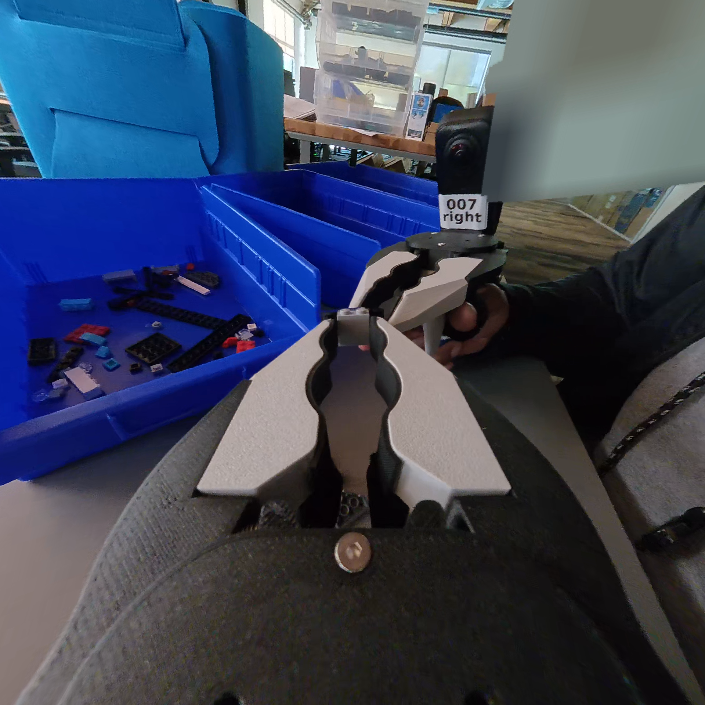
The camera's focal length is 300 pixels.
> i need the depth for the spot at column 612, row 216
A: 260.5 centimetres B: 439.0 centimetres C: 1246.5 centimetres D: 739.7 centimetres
B
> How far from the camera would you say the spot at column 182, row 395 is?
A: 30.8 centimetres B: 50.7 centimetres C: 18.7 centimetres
C
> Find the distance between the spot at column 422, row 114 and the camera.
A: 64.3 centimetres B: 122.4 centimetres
B
